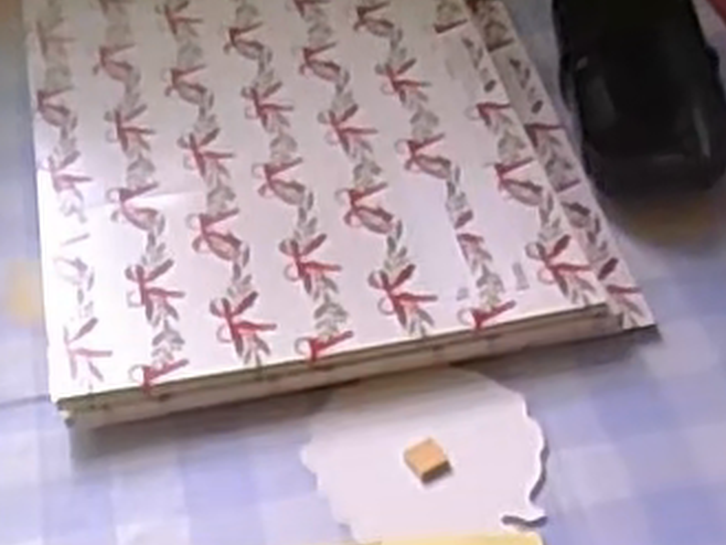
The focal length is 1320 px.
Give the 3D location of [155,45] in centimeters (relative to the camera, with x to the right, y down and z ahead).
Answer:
(-8.2, -9.0, 52.2)

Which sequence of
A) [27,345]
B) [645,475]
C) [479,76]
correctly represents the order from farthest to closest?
[479,76] → [27,345] → [645,475]

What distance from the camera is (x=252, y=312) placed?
0.422 meters

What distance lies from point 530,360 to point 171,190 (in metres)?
0.139

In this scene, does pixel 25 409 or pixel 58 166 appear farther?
pixel 58 166

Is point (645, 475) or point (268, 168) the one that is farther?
point (268, 168)

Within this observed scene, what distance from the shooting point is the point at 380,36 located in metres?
0.522

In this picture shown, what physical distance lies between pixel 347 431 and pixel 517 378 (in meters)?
0.056

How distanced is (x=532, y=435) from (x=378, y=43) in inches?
7.36

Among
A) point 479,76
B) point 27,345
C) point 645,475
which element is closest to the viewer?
point 645,475

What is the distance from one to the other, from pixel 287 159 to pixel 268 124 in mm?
21

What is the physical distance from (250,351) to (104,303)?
0.172ft

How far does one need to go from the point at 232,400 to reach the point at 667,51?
21.8 cm

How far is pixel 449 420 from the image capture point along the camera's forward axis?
405 mm

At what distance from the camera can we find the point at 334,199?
1.503 ft

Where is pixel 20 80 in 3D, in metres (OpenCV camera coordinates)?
(-0.137, -0.077, 0.521)

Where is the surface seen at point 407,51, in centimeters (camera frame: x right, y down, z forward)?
(1.7, -8.5, 51.4)

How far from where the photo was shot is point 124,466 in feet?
1.303

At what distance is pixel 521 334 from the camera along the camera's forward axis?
419 mm

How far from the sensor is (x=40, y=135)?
489mm

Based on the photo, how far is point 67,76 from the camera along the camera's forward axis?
1.684ft

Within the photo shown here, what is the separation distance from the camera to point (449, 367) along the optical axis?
0.416m

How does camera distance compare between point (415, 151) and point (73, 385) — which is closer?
point (73, 385)
